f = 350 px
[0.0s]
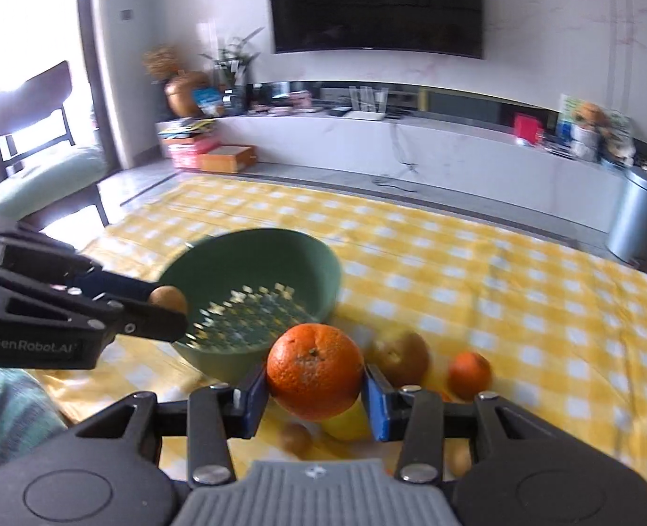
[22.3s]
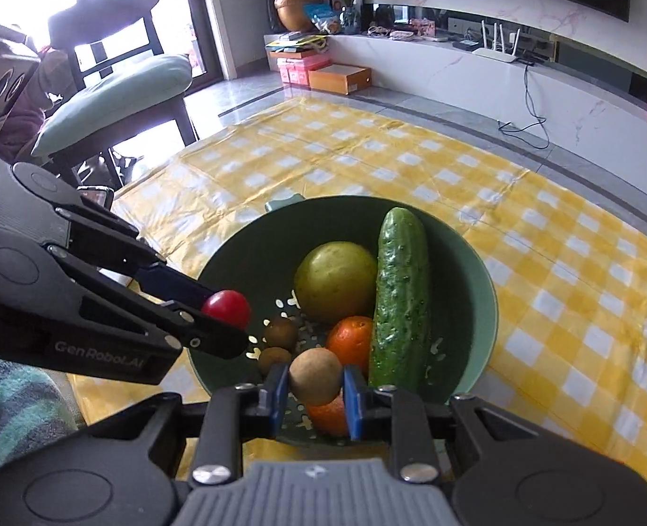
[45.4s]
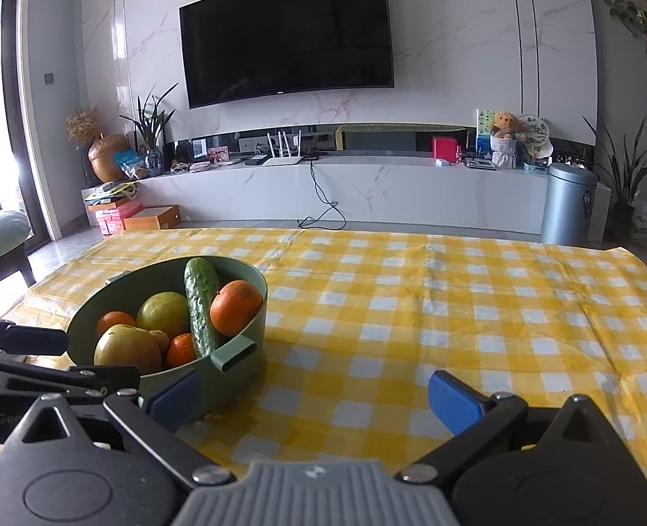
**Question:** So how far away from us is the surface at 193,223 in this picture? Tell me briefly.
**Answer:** It's about 79.6 inches away.

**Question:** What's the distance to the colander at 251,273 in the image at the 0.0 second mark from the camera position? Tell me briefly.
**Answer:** Looks like 17.3 inches.

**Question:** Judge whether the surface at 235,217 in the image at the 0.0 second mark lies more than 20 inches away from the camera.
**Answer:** Yes.

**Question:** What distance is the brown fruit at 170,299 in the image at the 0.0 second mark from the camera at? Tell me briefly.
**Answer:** Estimated at 7.0 inches.

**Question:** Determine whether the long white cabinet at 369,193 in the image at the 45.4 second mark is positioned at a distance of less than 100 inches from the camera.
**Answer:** Yes.

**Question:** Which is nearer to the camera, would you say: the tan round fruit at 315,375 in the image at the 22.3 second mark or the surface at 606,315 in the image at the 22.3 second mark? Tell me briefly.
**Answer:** The tan round fruit at 315,375 in the image at the 22.3 second mark is closest.

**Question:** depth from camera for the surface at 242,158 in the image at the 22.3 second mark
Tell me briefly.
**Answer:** It's 20.4 inches away.

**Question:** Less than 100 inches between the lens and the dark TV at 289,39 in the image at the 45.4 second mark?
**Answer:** Yes.

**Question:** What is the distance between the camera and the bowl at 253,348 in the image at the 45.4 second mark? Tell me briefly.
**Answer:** 9.3 inches or so.

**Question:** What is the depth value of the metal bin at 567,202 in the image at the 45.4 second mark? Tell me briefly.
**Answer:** About 49.9 inches.

